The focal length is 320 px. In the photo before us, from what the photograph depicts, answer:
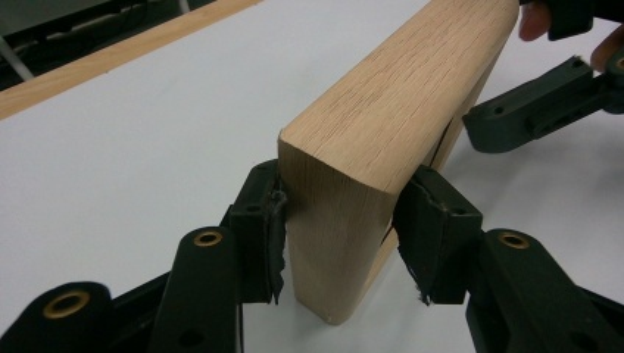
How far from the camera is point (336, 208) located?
0.077m

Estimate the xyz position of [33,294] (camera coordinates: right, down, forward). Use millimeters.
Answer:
(-154, 66, 176)

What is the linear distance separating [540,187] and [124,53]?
44.4 centimetres

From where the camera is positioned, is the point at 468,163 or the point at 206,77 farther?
the point at 206,77

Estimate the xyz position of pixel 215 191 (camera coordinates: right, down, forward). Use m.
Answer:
(-0.065, 0.011, 0.218)

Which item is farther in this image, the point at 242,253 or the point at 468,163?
the point at 468,163

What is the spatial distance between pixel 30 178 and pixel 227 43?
0.728 feet

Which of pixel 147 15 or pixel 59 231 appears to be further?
pixel 147 15

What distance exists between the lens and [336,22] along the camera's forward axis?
375 millimetres

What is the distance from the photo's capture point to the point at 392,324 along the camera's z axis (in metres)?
0.160

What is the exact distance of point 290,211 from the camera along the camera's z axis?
9.5cm

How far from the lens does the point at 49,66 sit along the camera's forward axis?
148.0cm

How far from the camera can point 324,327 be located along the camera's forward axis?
0.527 feet

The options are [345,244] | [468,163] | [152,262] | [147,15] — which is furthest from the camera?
[147,15]

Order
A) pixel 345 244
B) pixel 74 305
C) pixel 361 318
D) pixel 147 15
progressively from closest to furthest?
pixel 74 305
pixel 345 244
pixel 361 318
pixel 147 15

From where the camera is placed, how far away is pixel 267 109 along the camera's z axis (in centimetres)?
27.4

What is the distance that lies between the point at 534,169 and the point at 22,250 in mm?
339

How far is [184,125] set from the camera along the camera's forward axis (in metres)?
0.263

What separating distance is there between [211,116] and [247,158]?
62 mm

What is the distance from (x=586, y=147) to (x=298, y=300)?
23.8 centimetres

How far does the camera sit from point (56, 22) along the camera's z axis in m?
1.587

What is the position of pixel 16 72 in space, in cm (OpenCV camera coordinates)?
(-117.6, -41.4, 126.9)

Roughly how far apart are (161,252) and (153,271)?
0.012 m
